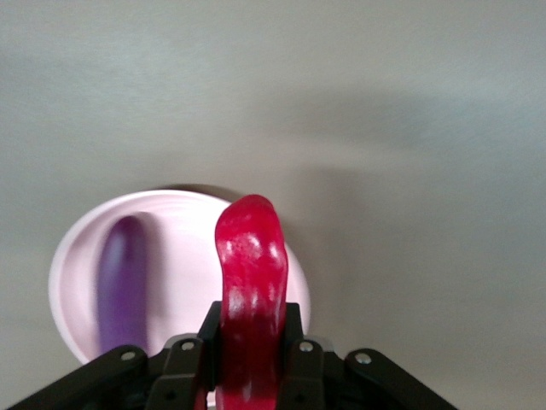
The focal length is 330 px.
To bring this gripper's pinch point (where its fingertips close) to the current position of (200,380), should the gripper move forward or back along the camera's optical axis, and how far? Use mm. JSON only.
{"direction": "back", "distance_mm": 64}

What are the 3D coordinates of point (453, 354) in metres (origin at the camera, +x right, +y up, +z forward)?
(0.166, -0.136, 0.306)

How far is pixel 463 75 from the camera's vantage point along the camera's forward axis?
23.2cm

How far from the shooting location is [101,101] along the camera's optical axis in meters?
0.238

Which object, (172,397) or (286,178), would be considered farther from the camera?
(286,178)

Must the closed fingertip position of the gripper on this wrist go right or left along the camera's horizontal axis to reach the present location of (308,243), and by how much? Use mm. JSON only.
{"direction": "right", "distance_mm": 37}

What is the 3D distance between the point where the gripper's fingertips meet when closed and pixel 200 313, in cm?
13.5

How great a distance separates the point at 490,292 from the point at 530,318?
0.048 meters

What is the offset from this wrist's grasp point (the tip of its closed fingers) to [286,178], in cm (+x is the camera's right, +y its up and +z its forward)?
(1.8, 8.5, 9.1)

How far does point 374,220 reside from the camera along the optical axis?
0.872 feet

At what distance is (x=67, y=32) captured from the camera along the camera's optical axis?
0.224 m

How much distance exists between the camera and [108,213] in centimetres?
24.4

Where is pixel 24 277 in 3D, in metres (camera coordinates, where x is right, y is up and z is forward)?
(-0.217, -0.059, 0.283)

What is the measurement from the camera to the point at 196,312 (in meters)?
0.285

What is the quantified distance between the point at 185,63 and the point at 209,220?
0.375 ft

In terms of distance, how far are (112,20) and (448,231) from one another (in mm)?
295

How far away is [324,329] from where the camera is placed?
0.298m

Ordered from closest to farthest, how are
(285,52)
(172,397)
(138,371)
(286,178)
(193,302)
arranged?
1. (172,397)
2. (138,371)
3. (285,52)
4. (286,178)
5. (193,302)

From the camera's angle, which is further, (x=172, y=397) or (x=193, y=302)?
(x=193, y=302)

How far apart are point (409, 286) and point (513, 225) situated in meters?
0.096

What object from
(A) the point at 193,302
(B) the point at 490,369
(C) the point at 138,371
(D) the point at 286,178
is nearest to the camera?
(C) the point at 138,371

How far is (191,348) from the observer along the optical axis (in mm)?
116

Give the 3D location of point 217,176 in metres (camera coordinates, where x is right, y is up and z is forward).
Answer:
(-0.044, 0.025, 0.254)

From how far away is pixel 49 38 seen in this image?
226 millimetres

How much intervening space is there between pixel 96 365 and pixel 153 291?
18.1 cm

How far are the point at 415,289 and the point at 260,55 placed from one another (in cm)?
22.7

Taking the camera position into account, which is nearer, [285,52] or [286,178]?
[285,52]
